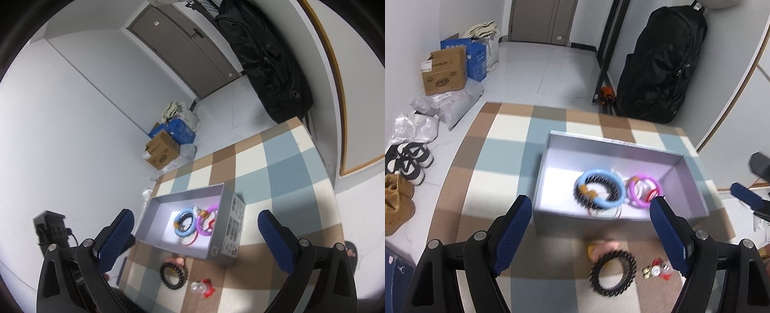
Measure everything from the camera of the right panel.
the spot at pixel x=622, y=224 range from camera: 14.9 centimeters
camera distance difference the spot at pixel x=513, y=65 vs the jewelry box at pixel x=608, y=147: 122.2 centimeters
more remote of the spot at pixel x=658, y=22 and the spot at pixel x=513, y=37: the spot at pixel x=513, y=37
